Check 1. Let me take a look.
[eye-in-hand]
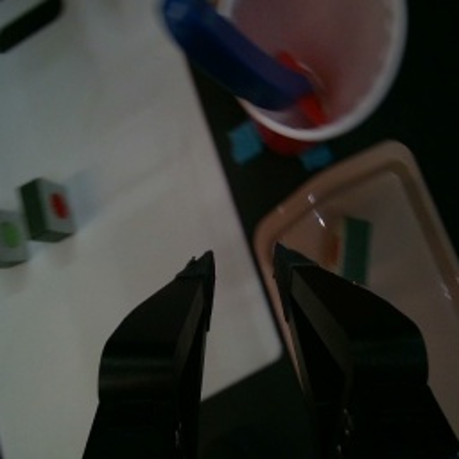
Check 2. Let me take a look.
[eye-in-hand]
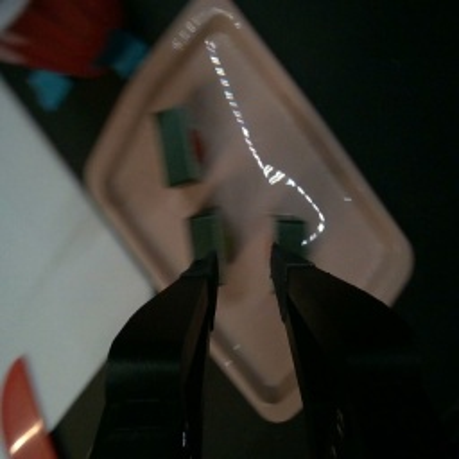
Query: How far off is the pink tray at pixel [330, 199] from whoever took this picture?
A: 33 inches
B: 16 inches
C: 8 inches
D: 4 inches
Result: C
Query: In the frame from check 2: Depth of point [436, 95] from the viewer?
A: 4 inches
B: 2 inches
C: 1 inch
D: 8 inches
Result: D
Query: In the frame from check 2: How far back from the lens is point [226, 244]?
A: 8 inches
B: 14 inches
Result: A
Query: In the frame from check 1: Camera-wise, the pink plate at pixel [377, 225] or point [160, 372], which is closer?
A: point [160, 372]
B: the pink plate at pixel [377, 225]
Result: A
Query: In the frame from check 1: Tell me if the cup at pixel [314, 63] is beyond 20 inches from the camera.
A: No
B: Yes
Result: A
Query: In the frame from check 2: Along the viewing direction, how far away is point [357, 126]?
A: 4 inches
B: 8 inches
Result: B
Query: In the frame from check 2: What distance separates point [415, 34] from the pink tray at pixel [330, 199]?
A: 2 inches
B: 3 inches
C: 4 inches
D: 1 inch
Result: C
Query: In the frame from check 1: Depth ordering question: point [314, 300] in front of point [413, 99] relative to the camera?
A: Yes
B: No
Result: A
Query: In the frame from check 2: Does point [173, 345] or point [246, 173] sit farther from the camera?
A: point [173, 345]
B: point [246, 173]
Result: B
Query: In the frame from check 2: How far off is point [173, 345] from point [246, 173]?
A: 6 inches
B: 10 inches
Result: A
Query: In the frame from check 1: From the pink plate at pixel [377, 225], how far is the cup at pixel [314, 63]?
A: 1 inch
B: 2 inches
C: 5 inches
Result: C
